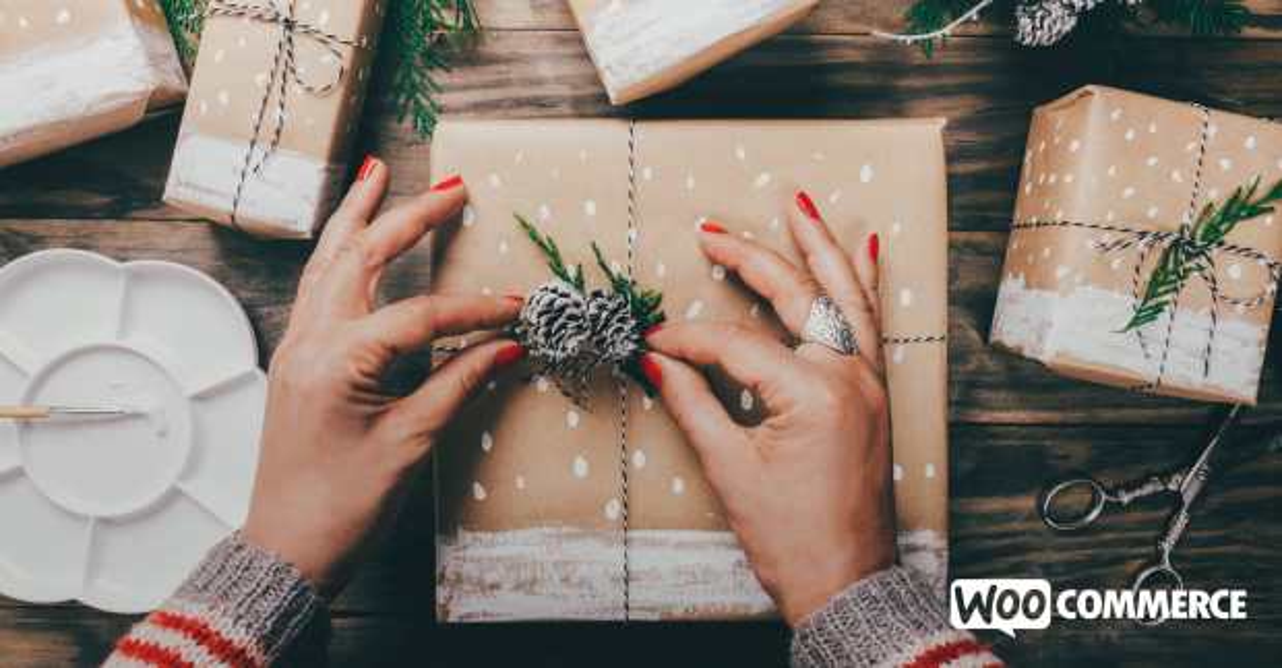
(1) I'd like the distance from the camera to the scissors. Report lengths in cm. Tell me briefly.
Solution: I'd estimate 59.9 centimeters.
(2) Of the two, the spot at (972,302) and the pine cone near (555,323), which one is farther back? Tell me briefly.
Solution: The spot at (972,302), by depth.
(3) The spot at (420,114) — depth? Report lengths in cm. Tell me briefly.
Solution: Close to 58.6 centimeters.
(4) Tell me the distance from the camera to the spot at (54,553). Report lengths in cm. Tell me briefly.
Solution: It's about 58.8 centimeters away.
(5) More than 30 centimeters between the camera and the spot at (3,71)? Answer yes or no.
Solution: Yes
